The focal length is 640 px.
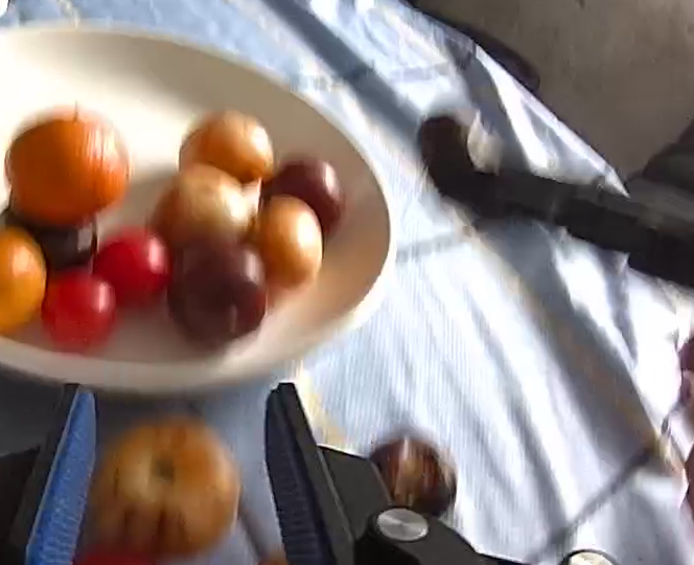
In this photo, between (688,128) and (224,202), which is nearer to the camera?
(224,202)

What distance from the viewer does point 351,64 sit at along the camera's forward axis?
1.569ft

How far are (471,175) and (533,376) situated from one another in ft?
0.541

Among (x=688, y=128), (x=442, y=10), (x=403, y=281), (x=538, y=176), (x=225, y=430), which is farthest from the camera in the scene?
(x=442, y=10)

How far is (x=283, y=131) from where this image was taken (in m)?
0.357

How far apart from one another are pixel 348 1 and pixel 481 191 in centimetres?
46.5

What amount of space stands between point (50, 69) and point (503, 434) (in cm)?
30.8

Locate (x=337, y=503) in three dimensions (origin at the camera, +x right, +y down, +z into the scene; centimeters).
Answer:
(0.0, 3.0, 8.5)

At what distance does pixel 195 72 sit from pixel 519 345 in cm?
24.2

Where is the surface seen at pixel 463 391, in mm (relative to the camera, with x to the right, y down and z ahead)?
(55, 50, 294)

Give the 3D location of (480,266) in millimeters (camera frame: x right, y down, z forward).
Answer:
(77, -9, 366)

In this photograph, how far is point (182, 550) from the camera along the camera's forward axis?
6.74 inches

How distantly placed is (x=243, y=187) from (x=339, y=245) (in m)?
0.053

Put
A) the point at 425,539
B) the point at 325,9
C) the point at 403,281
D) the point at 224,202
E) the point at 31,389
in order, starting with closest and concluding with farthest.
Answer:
1. the point at 425,539
2. the point at 31,389
3. the point at 224,202
4. the point at 403,281
5. the point at 325,9

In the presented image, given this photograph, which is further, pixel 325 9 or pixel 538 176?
pixel 325 9

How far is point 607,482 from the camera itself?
285mm

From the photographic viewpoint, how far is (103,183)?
21.5 centimetres

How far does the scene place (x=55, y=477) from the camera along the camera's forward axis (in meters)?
0.082

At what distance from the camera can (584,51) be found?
1470mm

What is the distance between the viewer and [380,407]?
0.883 ft

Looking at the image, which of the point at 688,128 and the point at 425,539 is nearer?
the point at 425,539

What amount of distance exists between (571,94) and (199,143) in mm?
1463

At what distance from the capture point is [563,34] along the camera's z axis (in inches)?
58.79
